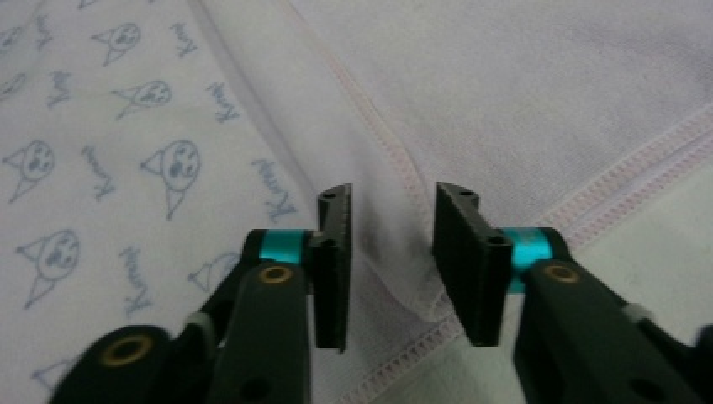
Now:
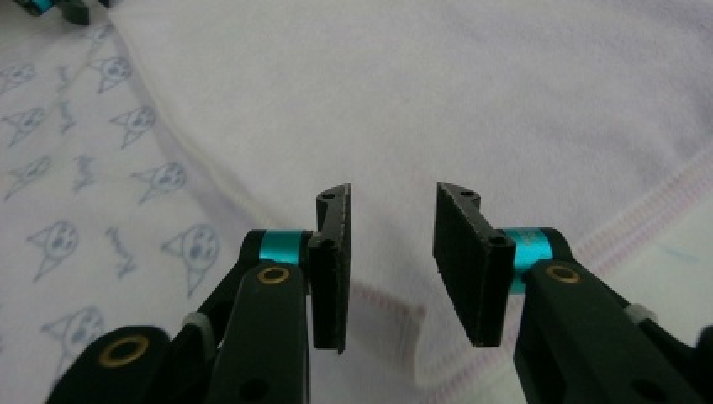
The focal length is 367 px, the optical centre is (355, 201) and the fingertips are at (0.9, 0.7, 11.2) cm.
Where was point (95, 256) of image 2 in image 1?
[71, 177]
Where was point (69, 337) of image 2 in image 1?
[44, 259]
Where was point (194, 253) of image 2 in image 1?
[174, 171]
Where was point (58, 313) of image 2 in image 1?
[33, 236]
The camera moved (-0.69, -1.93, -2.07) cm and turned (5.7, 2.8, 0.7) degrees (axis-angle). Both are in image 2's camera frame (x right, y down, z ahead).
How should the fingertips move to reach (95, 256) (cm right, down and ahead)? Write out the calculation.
In image 1: (71, 177)
Lens distortion: small
Without the rotation = (71, 177) rotated by (-5.7, -2.8, -0.7) degrees = (41, 217)
Shift in x = 41 - 95 = -54 px
Pixels from centre = 41 - 355 = -314 px
Depth = (focal length × move right - pixels from centre × move ahead) / shift = (367 × (-0.69) - (-314) × (-2.07)) / (-54) = (-253.23 - 649.98) / (-54) = -903.21 / (-54) = 16.7 cm
Right of the camera ≈ -12.0 cm
Down from the camera ≈ 2.5 cm
From the fingertips = (right, down, depth) - fingertips = (-12.0, 2.5, 16.7) - (0.9, 0.7, 11.2) = (-12.9, 1.8, 5.5) cm
Between the fingers? no
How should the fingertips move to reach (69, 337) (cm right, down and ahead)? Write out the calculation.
In image 1: (44, 259)
Lens distortion: small
Without the rotation = (44, 259) rotated by (-5.7, -2.8, -0.7) degrees = (5, 305)
Shift in x = 5 - 69 = -64 px
Pixels from centre = 5 - 355 = -350 px
Depth = (focal length × move right - pixels from centre × move ahead) / shift = (367 × (-0.69) - (-350) × (-2.07)) / (-64) = (-253.23 - 724.5) / (-64) = -977.73 / (-64) = 15.3 cm
Right of the camera ≈ -12.1 cm
Down from the camera ≈ 5.7 cm
From the fingertips = (right, down, depth) - fingertips = (-12.1, 5.7, 15.3) - (0.9, 0.7, 11.2) = (-13.0, 5.0, 4.1) cm
Between the fingers? no
